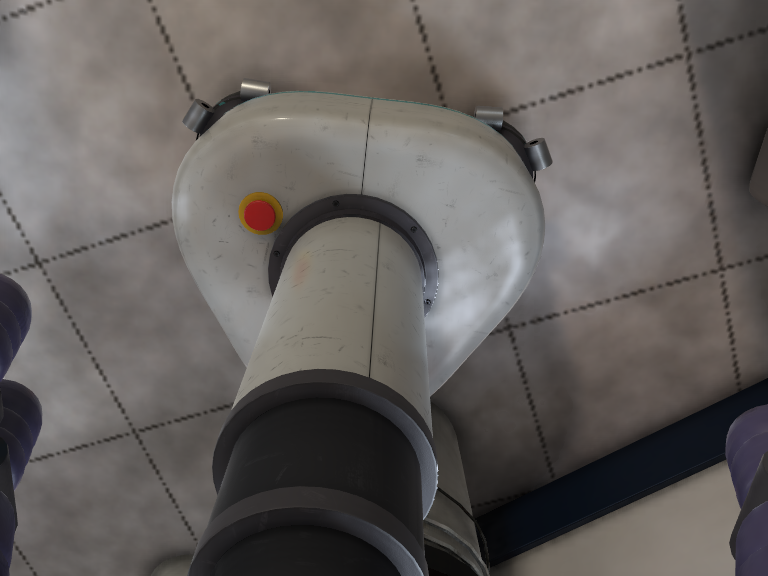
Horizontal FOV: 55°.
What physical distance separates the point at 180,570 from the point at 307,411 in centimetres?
99.1

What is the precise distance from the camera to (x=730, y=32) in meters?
0.943

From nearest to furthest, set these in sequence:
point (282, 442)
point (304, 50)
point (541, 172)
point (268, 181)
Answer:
point (282, 442)
point (268, 181)
point (304, 50)
point (541, 172)

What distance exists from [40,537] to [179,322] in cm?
53.2

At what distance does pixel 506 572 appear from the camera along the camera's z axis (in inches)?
45.63

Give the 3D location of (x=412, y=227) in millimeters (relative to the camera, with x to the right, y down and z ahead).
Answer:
(30, -64, 778)

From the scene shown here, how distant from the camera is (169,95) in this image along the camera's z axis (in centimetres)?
98.9

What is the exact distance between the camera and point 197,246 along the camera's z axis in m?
0.801

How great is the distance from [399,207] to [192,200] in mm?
220

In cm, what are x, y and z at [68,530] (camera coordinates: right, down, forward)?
(-56.5, 43.4, 131.2)

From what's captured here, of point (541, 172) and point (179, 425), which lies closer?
point (541, 172)

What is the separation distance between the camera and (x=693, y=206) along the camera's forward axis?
3.413 ft

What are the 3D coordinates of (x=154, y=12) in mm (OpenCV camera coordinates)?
(-296, -355, 946)

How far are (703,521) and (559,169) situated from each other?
1.746 ft

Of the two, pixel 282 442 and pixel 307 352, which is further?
pixel 307 352

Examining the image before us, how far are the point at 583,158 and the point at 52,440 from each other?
96.4cm

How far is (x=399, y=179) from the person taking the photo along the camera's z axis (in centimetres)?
76.4

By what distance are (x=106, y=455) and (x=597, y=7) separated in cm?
102.7

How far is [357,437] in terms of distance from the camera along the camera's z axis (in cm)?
43.9

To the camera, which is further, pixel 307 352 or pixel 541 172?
pixel 541 172

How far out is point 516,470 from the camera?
123.8 cm

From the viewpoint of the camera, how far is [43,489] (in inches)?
50.17

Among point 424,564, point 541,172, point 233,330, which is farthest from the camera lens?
point 541,172
